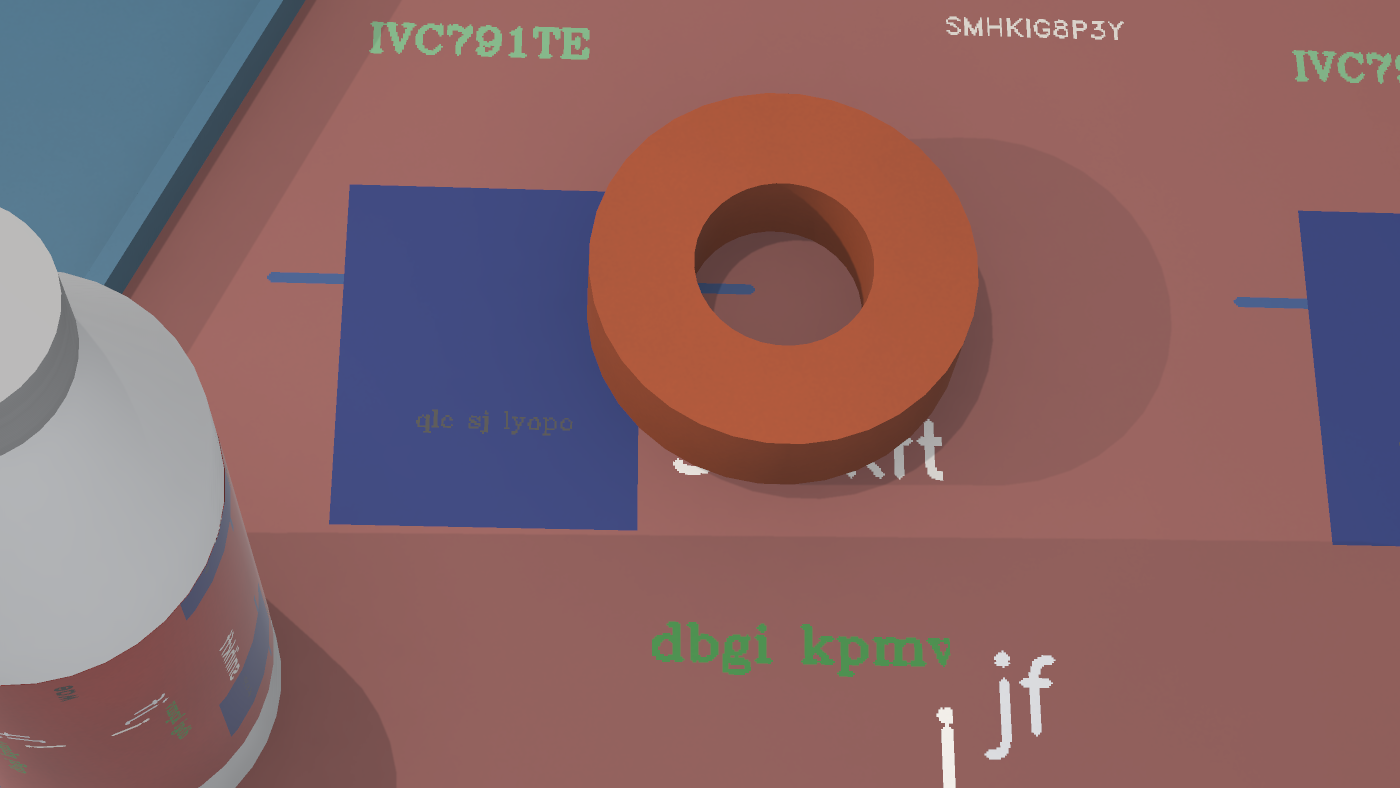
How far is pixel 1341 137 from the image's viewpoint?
1.630 feet

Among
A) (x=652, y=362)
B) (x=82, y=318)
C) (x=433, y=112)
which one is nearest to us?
(x=82, y=318)

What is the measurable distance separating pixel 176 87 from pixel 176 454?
0.161 m

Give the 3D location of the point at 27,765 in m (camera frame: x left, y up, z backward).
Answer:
(0.100, -0.055, -0.386)

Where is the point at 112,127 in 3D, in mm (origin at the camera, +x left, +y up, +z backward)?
(109, 49, -479)

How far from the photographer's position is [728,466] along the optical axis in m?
0.457

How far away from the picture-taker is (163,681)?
1.211 feet

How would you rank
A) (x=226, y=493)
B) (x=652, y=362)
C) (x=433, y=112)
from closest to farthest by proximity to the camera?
1. (x=226, y=493)
2. (x=652, y=362)
3. (x=433, y=112)

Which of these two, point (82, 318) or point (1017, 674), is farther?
point (1017, 674)

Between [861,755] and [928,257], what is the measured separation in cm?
8.9

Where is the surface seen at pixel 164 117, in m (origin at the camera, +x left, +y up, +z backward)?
(0.099, 0.051, -0.480)

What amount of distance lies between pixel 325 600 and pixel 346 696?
0.058 ft

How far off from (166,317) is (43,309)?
0.540 feet

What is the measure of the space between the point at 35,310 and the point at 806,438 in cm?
17.1

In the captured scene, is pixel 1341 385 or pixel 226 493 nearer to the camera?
pixel 226 493

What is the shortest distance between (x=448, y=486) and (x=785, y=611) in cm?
6.3

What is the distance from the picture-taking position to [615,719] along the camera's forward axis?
1.452ft

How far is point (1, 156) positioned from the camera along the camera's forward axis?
1.558 ft

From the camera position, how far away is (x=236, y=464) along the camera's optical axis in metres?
0.457

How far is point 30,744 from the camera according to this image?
374mm

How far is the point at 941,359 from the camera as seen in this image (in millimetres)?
452

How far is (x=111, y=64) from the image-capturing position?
48.4 centimetres

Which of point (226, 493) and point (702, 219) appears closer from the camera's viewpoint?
point (226, 493)
